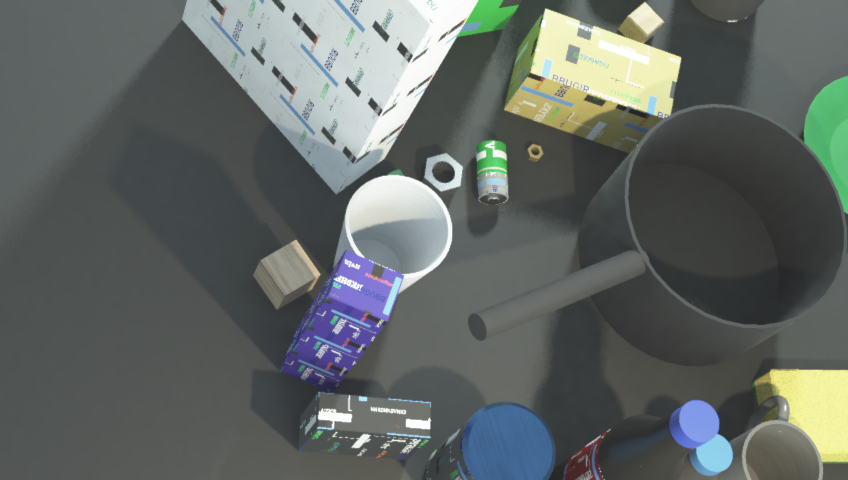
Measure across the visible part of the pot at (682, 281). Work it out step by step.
Real span ≈ 18.3 cm
Edge pixels: (594, 196), (750, 347)
Apparent span = √((750 - 594)² + (347 - 196)²) = 217 px
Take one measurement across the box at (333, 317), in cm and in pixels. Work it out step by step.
Real span ≈ 5.0 cm
Edge pixels: (312, 304), (371, 341)
Apparent span = √((371 - 312)² + (341 - 304)²) = 70 px
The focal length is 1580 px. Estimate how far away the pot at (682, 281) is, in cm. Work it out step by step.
Distance from the camera = focal length × real span / apparent span = 1580 × 18.3 / 217 = 133.2 cm
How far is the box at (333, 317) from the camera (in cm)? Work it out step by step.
Distance from the camera = focal length × real span / apparent span = 1580 × 5.0 / 70 = 112.9 cm
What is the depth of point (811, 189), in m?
1.366
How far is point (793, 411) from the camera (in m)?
1.338
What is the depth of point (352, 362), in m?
1.202
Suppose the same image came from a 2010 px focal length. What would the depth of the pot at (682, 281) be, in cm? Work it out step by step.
Distance from the camera = focal length × real span / apparent span = 2010 × 18.3 / 217 = 169.5 cm
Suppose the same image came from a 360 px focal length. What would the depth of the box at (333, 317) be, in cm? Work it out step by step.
Distance from the camera = focal length × real span / apparent span = 360 × 5.0 / 70 = 25.7 cm
